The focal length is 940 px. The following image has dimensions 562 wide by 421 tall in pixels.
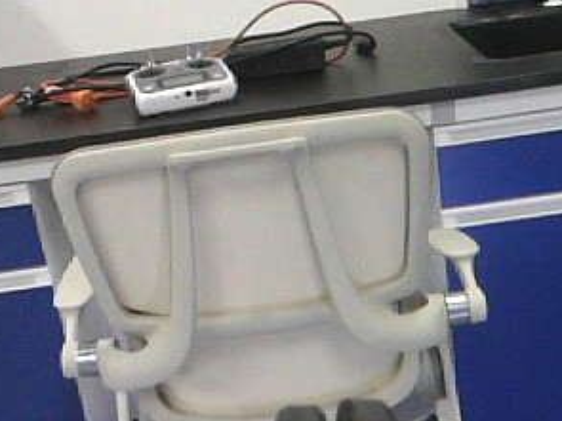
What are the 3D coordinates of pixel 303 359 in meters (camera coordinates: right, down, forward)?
(0.029, 0.190, 1.198)

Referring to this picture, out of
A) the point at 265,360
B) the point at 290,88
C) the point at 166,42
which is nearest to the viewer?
the point at 265,360

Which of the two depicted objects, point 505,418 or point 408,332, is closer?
point 408,332

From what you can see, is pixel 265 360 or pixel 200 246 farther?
pixel 265 360

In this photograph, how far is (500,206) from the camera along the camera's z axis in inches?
61.85

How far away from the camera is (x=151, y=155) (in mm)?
1021

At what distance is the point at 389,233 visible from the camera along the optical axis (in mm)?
1121

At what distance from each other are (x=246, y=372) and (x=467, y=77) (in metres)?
0.631

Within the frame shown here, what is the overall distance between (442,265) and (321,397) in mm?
287

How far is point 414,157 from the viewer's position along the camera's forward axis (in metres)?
1.072

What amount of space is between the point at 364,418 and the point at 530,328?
1615 millimetres

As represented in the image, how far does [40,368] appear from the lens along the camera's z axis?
163.2 centimetres

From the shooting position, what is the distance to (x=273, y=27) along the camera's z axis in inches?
83.93

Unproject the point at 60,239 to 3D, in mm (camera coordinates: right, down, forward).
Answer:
(-367, 48, 1592)

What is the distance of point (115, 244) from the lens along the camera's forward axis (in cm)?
111.9

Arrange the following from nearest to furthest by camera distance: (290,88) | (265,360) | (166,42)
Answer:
(265,360) < (290,88) < (166,42)

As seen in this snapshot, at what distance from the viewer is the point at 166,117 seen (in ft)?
4.951

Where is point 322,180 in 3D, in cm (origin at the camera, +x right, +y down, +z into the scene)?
(4.8, -3.4, 106.7)

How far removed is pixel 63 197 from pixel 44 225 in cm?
50.0

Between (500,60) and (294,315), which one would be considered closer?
(294,315)

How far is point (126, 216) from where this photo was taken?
108.9 cm

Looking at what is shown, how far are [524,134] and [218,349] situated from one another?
65.6cm

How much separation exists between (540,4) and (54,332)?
3.960 feet
